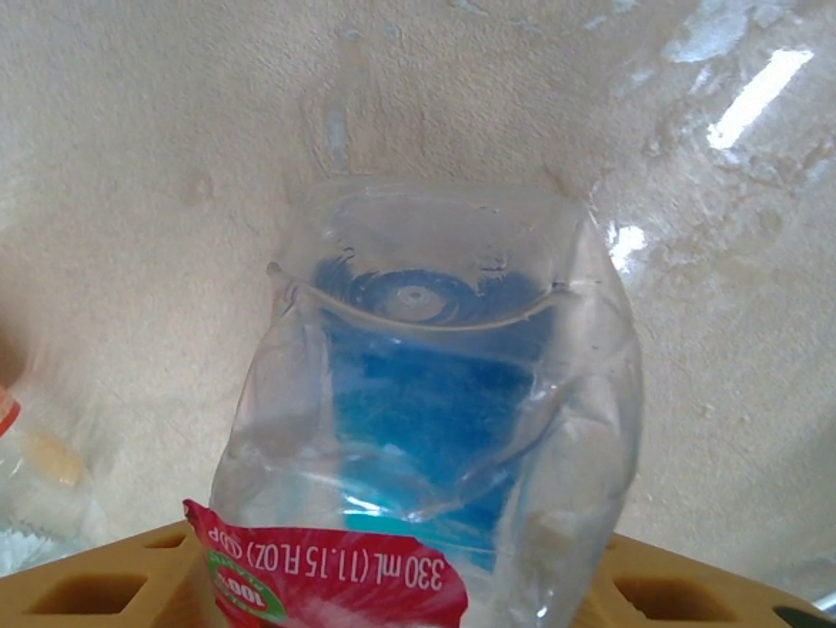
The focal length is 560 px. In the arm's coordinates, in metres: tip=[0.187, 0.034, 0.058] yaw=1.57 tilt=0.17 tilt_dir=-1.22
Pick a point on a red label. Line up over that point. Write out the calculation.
Red label: pixel (327, 607)
Spot straight below the gripper: (414, 374)
Error right in the picture ≈ -0.002 m
Error up in the picture ≈ 0.020 m, after correcting for the viewing angle (in raw pixels, the point is below the landing spot)
Picture right, in the arm's axes = (cos(yaw), sin(yaw)) = (cos(1.57), sin(1.57)) = (0.001, 1.000)
Picture up, in the arm's axes = (-sin(yaw), cos(yaw)) = (-1.000, 0.001)
Move = error right * picture right + error up * picture up = -0.002 * (0.001, 1.000) + 0.020 * (-1.000, 0.001) = (-0.020, -0.002) m
New position = tip + move = (0.187, 0.034) + (-0.020, -0.002) = (0.167, 0.032) m
Length of the move = sqrt((-0.020)^2 + (-0.002)^2) = 0.02010 m
Lined up already (within 0.02 m)? 0.02010 >= 0.02, so no
